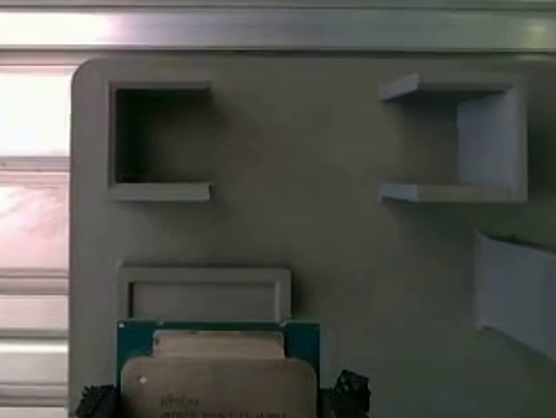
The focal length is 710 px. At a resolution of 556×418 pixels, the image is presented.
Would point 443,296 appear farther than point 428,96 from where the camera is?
Yes

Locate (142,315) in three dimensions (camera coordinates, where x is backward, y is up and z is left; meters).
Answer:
(-0.238, -0.036, 0.046)

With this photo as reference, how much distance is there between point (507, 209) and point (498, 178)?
36mm

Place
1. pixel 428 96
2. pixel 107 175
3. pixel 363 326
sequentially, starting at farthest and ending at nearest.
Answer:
pixel 363 326, pixel 428 96, pixel 107 175

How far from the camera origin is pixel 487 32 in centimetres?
26.0

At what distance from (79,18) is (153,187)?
0.080 metres

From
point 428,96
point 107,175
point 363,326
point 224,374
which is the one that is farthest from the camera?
point 363,326

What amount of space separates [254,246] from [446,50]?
0.321 ft

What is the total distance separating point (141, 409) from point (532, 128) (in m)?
0.173

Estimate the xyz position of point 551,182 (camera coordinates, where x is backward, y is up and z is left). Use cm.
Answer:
(-26.1, 1.0, -9.4)

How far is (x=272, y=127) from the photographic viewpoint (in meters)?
0.246

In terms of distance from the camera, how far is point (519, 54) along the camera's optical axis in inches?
10.35

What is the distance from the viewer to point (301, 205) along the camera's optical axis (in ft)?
0.817

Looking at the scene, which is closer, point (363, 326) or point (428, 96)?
point (428, 96)

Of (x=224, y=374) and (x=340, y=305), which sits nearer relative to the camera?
(x=224, y=374)

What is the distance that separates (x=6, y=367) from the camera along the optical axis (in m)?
0.246

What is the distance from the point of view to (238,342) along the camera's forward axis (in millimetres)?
163

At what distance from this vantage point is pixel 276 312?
0.238 metres

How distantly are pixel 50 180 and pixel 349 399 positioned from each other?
0.456 feet

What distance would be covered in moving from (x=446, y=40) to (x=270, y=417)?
0.158 metres

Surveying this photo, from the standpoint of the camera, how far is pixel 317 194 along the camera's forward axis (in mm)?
249

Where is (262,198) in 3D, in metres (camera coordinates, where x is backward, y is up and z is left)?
(-0.247, 0.004, 0.006)

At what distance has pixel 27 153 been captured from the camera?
24.1cm
